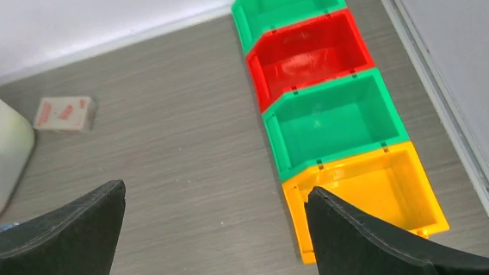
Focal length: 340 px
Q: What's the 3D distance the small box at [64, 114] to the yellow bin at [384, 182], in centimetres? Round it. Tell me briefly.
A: The distance is about 58 cm.
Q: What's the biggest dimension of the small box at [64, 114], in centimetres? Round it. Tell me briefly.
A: It's 12 cm long.
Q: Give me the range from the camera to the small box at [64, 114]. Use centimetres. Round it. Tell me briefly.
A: Maybe 65 cm.
